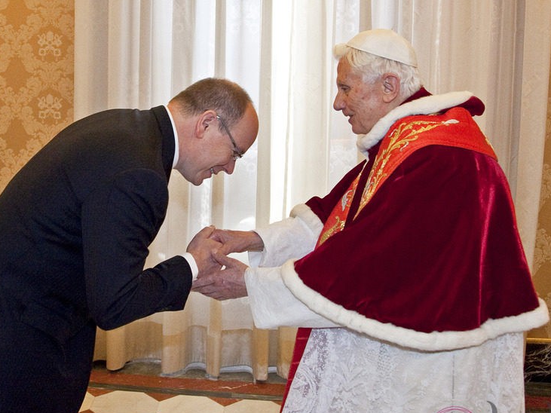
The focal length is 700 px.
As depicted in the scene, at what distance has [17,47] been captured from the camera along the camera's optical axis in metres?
4.05

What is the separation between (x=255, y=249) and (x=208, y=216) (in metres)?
1.54

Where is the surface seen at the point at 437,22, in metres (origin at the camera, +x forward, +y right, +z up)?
(3.75, 0.86, 0.98)

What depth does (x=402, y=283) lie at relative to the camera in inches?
70.3

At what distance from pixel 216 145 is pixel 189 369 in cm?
242

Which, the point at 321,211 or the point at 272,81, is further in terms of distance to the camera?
the point at 272,81

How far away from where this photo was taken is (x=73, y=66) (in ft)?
13.3

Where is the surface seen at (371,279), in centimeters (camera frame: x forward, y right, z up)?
(179, 25, -19)

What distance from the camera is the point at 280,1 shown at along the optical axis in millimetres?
3872

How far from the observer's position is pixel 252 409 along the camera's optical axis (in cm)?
349

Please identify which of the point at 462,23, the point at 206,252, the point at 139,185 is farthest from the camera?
the point at 462,23

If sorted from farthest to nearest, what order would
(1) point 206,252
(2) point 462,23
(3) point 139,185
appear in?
(2) point 462,23, (1) point 206,252, (3) point 139,185

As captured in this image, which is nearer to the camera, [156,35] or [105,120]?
[105,120]

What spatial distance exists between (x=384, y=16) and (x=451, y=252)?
231 cm

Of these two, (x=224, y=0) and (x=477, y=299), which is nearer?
(x=477, y=299)

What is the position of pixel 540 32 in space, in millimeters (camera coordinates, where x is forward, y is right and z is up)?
(3690, 1380, 910)

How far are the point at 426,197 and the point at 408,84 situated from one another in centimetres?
50

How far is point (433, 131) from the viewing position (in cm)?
193

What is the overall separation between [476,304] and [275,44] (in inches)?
95.3

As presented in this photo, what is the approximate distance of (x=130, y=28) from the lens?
3839 millimetres

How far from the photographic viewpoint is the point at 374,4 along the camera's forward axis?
3.80m

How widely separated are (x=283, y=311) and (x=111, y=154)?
2.03 feet

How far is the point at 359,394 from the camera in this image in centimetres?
189
